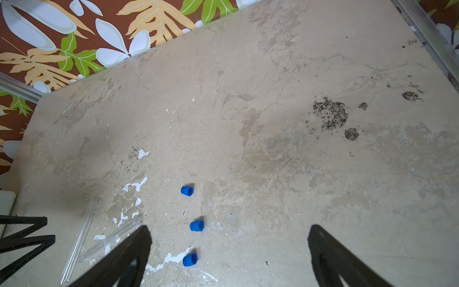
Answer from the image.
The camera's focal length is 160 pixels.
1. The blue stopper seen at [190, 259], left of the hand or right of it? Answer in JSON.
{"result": "left"}
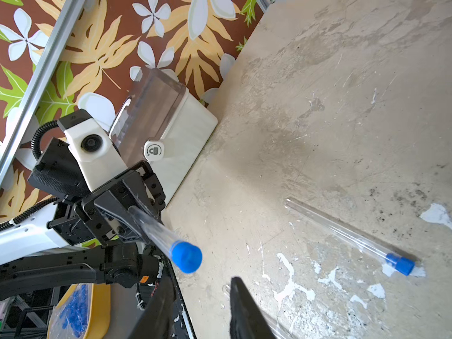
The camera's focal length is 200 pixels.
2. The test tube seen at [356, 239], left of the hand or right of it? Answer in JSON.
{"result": "right"}
